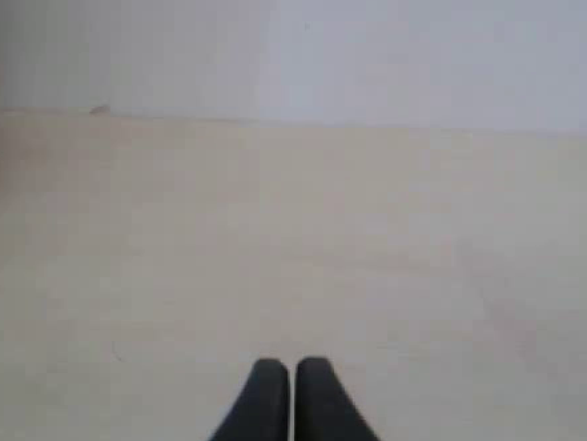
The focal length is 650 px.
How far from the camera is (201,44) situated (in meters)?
0.649

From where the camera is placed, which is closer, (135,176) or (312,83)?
(135,176)

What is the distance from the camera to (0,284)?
0.445 m

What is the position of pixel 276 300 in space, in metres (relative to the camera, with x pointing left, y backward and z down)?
(0.012, -0.440, 0.054)

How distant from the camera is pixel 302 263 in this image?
0.478 m

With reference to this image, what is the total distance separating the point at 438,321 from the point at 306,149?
265mm

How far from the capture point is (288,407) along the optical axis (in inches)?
3.82

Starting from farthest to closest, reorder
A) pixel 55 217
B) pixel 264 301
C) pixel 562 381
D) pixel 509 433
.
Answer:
pixel 55 217 → pixel 264 301 → pixel 562 381 → pixel 509 433

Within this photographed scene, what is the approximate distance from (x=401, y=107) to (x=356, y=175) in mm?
123

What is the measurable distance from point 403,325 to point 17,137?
42.6 cm

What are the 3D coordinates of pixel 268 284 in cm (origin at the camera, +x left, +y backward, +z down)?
(1.8, -45.5, 4.4)

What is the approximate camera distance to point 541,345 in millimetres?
413

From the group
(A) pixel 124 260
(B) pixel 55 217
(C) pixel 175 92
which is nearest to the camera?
(A) pixel 124 260

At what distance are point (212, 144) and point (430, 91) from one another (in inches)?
8.95

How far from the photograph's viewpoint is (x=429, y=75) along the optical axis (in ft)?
2.161

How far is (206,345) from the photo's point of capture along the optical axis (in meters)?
0.401

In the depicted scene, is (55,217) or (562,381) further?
(55,217)

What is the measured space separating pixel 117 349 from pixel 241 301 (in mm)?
86

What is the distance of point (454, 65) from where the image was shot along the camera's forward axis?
25.69 inches

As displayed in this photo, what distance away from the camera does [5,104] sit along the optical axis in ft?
2.273

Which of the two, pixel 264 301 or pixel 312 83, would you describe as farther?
pixel 312 83

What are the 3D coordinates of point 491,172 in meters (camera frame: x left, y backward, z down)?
(-0.186, -0.614, -0.045)

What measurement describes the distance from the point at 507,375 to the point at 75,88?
50.9cm
